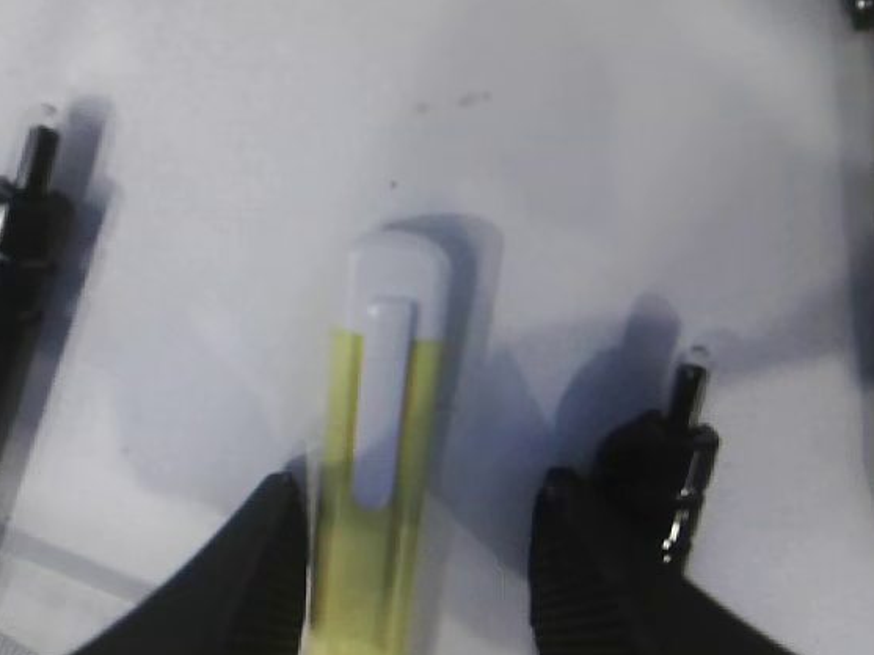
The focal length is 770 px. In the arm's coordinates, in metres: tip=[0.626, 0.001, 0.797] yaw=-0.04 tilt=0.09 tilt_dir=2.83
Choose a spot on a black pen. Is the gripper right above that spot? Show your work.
Black pen: pixel (0, 234)
Where the gripper would land: (413, 493)
Gap right in the image ≈ -0.054 m
Gap up in the image ≈ 0.042 m
Image right, in the arm's axes = (cos(yaw), sin(yaw)) = (cos(-0.04), sin(-0.04)) = (0.999, -0.040)
Image up, in the arm's axes = (-sin(yaw), cos(yaw)) = (0.040, 0.999)
Move = gap right * image right + gap up * image up = -0.054 * (0.999, -0.040) + 0.042 * (0.040, 0.999) = (-0.052, 0.044) m
Goal = tip + move = (0.626, 0.001) + (-0.052, 0.044) = (0.574, 0.045) m
Distance to move = sqrt((-0.052)^2 + 0.044^2) = 0.068 m
Lined up (within 0.02 m)? 0.068 >= 0.02, so no
